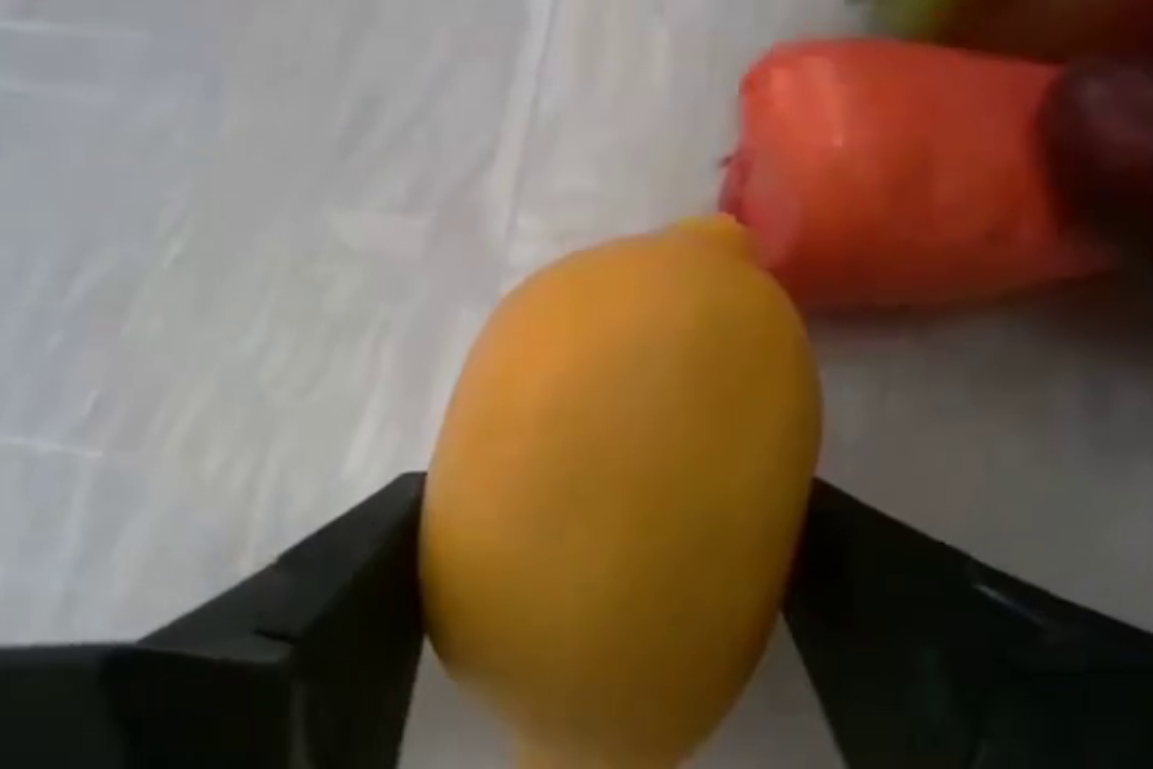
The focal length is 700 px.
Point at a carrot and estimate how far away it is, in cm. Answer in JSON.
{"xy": [884, 186], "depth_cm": 9.8}
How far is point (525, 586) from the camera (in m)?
0.079
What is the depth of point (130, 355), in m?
0.135
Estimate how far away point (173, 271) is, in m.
0.139
